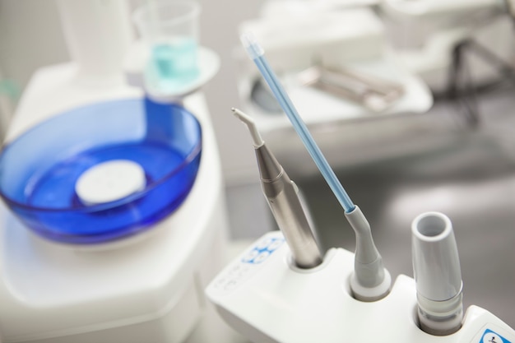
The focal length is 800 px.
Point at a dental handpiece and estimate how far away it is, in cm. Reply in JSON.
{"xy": [283, 201], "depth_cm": 55.3}
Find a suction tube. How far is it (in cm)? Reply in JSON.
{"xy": [436, 275], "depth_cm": 50.9}
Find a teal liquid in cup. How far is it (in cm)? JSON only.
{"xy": [173, 65], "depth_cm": 87.4}
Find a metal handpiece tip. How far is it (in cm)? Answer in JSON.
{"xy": [250, 127], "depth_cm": 52.2}
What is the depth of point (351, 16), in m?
1.104
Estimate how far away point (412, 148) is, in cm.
118.3
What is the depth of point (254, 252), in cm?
63.3
